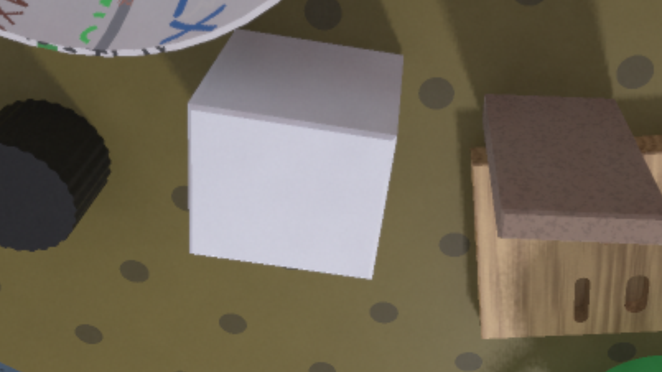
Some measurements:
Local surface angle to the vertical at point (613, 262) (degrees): 90 degrees
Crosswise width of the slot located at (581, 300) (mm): 5 mm
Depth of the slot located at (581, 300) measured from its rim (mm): 8 mm
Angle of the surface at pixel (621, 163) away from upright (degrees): 0 degrees
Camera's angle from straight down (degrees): 35 degrees
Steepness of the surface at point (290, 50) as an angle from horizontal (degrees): 90 degrees
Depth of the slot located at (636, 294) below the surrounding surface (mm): 6 mm
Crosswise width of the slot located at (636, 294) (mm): 7 mm
